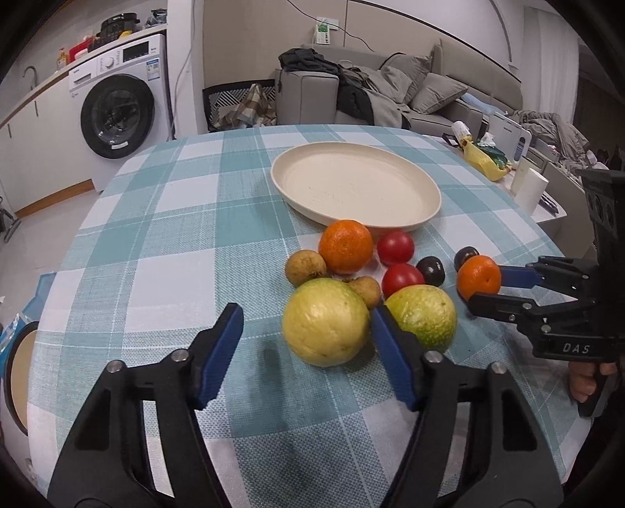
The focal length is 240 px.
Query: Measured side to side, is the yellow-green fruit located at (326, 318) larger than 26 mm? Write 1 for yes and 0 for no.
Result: 1
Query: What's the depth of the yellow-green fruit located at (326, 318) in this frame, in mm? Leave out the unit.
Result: 109
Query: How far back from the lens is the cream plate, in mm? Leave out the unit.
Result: 285
